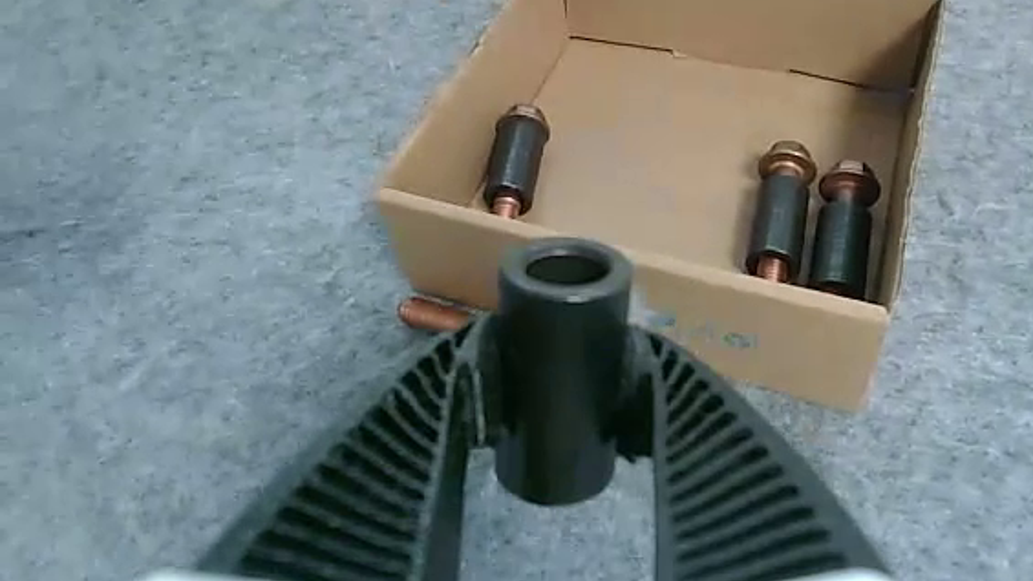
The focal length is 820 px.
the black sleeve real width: 2.1 cm
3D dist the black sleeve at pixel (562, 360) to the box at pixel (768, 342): 13.8 cm
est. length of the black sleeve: 3.7 cm
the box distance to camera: 23.4 cm
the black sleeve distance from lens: 10.8 cm
